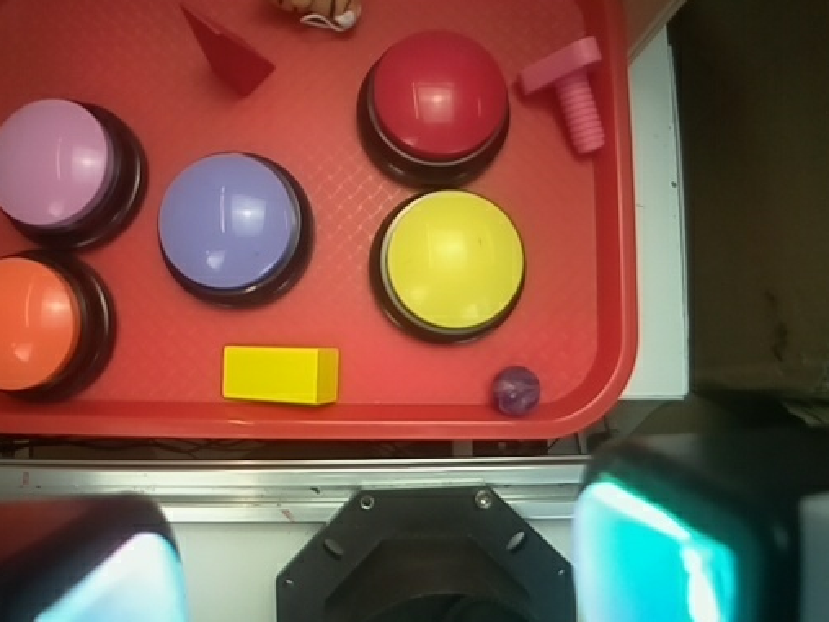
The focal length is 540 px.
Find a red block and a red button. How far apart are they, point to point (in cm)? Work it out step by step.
Red block: at (227, 54), depth ≈ 28.0 cm
Red button: at (434, 95), depth ≈ 28.0 cm
Offset in the image plane ≈ 11.2 cm
Depth offset = 28.0 - 28.0 = 0.0 cm
Distance = √(offset in the image plane² + depth offset²) = √(11.2² + 0.0²) = 11.2 cm
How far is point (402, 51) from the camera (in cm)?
28.2
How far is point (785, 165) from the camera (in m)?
0.274
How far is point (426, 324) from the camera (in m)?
0.282
